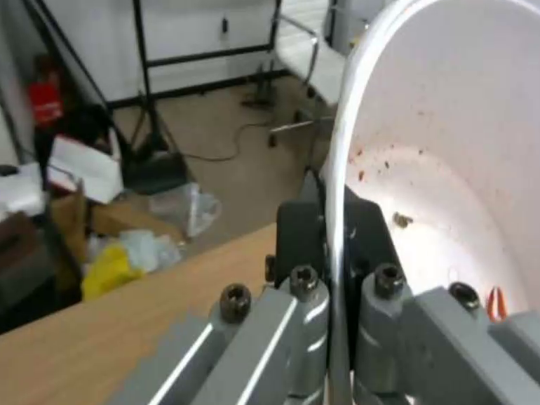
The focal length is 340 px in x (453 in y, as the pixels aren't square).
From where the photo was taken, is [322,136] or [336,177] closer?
[336,177]

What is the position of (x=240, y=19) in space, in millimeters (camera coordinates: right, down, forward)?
(-245, -1163, 2869)

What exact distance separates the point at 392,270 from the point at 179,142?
2.50 m

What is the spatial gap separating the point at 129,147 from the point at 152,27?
84.6 cm

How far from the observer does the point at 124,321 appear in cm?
54.4

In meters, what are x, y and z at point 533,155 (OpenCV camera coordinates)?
(0.168, -0.022, 0.203)

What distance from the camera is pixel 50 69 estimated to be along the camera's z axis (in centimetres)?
231.4

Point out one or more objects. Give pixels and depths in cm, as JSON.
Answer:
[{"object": "bowl", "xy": [489, 153], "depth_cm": 21.4}]

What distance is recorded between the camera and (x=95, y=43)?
97.29 inches

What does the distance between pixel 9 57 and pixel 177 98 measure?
1.30 m

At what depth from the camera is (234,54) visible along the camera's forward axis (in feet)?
9.06

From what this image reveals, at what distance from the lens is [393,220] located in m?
0.21

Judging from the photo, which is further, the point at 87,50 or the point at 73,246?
the point at 87,50

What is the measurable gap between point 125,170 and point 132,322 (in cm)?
159.0

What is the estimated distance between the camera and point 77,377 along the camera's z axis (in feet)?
1.59

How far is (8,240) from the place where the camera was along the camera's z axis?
795 mm

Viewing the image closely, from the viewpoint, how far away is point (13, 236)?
0.80 m

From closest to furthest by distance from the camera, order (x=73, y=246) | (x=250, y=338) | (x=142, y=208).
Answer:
(x=250, y=338) → (x=73, y=246) → (x=142, y=208)
